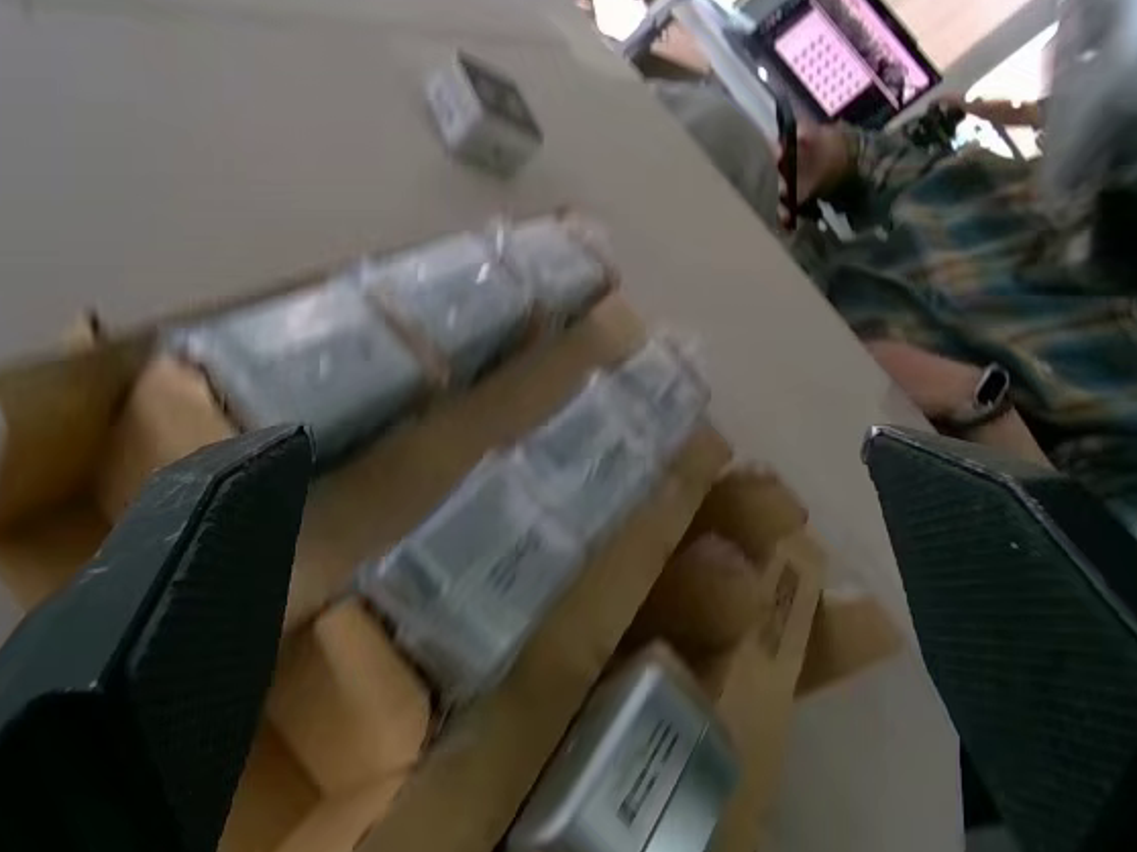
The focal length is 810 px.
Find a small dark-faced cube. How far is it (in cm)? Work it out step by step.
Location: (481, 111)
Edges: (433, 69), (525, 162)
Apparent size = sqrt((525 - 433)^2 + (162 - 69)^2) = 131 px
True size: about 5.7 cm
Depth = focal length * true size / apparent size = 810 * 5.7 / 131 = 35.2 cm
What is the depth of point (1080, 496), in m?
0.072
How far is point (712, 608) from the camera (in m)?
0.204
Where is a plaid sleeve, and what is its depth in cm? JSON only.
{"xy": [972, 292], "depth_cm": 89.2}
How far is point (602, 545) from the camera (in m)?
0.176
